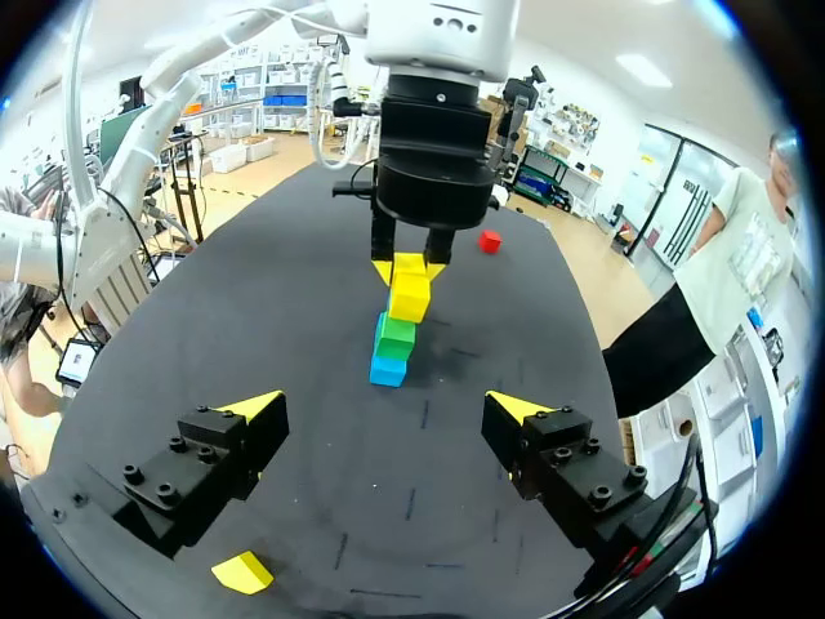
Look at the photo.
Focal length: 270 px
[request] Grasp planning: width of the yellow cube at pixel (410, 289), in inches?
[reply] About 1.3 in, judging by the image.
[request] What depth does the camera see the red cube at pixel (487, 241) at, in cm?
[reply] Its depth is about 46.6 cm.
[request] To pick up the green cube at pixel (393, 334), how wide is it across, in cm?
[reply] It measures about 3.2 cm.
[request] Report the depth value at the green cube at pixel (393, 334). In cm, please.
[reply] Estimated at 23.3 cm.
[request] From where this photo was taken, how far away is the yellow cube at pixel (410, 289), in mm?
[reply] About 232 mm.
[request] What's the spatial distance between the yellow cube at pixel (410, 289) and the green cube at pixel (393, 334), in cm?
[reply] They're about 4.1 cm apart.
